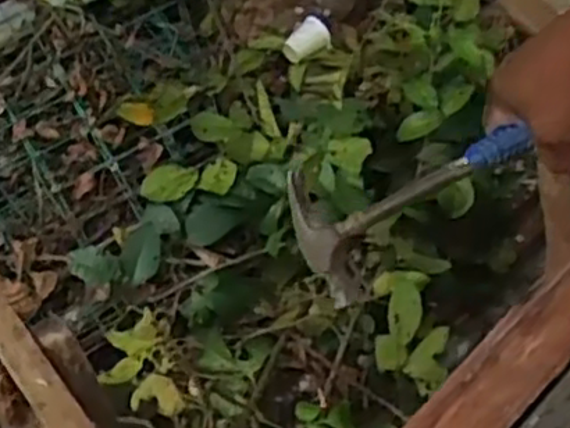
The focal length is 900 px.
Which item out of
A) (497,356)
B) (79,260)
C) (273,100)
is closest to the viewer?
(497,356)

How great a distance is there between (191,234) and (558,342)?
4.432 ft

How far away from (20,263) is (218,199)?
44.6cm

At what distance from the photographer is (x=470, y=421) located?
0.586 m

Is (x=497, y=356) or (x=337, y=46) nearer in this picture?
(x=497, y=356)

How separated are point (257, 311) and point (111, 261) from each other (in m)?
0.316

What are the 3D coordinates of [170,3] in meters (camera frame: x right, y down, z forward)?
(-0.271, -0.496, 2.124)

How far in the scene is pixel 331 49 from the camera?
2.128m

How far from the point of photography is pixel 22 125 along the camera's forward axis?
2.068m

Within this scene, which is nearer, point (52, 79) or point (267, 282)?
point (267, 282)

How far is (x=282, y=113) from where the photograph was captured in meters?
2.020

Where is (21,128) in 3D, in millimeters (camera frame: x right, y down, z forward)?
(-609, -198, 2065)

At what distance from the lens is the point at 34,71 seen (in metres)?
2.118

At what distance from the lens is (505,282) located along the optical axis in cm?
187.6

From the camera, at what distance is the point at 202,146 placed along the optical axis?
1.989 meters

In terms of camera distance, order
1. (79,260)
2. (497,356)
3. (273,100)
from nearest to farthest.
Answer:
(497,356) < (79,260) < (273,100)

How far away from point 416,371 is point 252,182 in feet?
1.988

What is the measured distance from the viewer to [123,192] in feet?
6.511

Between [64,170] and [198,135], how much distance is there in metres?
0.314

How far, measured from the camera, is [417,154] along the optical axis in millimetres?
1782

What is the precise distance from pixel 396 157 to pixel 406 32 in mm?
437

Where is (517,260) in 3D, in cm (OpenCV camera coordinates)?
(47.8, 9.6, 189.1)
